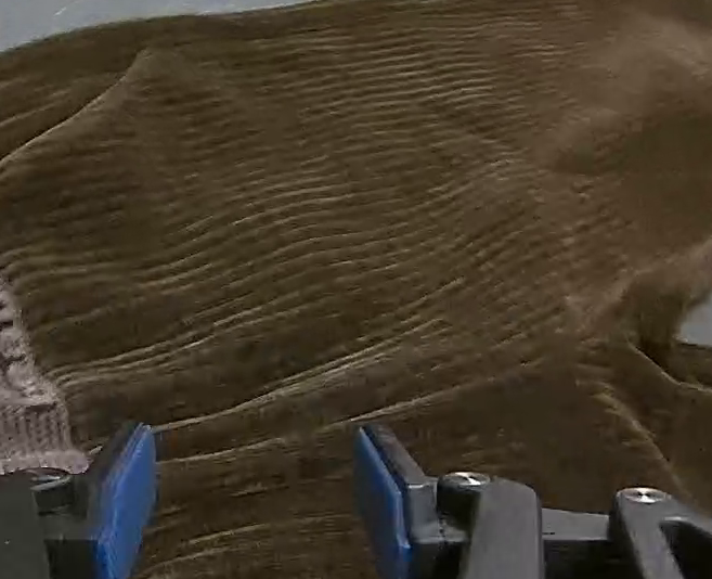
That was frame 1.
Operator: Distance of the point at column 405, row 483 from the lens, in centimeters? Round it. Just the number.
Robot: 11
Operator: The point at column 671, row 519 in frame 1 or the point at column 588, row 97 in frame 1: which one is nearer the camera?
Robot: point at column 671, row 519 in frame 1
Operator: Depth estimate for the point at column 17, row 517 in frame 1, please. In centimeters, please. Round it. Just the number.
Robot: 9
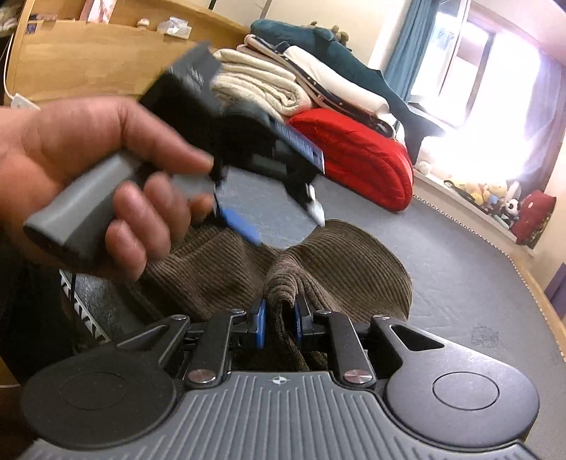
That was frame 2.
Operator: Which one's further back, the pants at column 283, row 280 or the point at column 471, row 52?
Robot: point at column 471, row 52
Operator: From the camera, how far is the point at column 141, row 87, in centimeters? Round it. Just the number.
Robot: 94
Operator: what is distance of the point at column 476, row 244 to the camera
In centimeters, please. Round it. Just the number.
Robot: 113
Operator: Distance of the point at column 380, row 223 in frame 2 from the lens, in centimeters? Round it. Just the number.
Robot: 78
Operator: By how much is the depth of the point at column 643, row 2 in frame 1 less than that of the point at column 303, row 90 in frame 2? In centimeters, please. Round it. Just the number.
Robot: 57
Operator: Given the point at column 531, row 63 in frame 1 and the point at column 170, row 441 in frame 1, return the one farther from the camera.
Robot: point at column 531, row 63 in frame 1
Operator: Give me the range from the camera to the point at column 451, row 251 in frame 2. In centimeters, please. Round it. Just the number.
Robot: 84
